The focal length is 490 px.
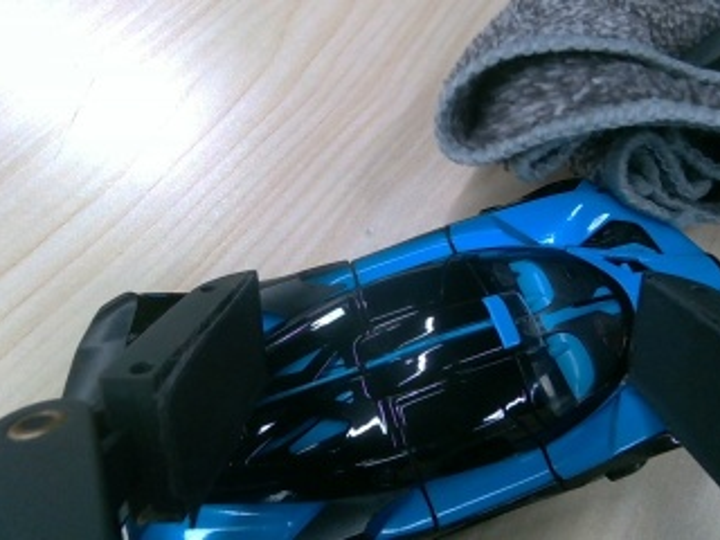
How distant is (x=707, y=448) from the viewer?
0.222 feet

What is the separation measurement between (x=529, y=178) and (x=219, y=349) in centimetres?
9.2

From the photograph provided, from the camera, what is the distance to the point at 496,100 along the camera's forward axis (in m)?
0.113

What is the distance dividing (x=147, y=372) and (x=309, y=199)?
101 millimetres

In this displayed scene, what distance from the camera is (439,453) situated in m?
0.091

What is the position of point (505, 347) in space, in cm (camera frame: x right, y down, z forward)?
(2.8, 1.5, 9.4)

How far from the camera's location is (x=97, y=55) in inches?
8.09

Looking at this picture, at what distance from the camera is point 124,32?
0.211 m

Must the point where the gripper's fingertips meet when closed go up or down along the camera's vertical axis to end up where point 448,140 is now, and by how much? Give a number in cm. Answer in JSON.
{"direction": "up", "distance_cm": 3.9}

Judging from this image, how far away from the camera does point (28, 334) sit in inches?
5.92

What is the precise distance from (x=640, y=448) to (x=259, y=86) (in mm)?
168

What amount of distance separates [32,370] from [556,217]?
0.149 metres

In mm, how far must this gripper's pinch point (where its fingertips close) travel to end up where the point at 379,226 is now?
46

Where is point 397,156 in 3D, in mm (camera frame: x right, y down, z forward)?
(13, -38, 163)

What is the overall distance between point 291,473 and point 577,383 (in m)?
0.060

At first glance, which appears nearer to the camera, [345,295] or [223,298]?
[223,298]

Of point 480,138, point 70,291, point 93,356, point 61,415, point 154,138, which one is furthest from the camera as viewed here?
point 154,138

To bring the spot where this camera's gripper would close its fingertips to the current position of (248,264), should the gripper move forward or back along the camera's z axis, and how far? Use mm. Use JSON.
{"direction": "forward", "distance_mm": 39}

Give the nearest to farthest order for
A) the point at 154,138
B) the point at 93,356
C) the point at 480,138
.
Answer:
the point at 93,356 → the point at 480,138 → the point at 154,138

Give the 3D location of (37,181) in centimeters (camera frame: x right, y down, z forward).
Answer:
(-11.1, -3.1, 17.8)

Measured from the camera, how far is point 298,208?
158mm

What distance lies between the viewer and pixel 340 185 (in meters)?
0.160

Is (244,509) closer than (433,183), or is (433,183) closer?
(244,509)

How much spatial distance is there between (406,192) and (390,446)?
0.087 meters

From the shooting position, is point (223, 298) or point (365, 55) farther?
point (365, 55)

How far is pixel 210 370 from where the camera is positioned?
7.3 centimetres

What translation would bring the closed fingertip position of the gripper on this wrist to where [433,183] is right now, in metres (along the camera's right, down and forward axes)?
(0.004, -0.035, 0.044)
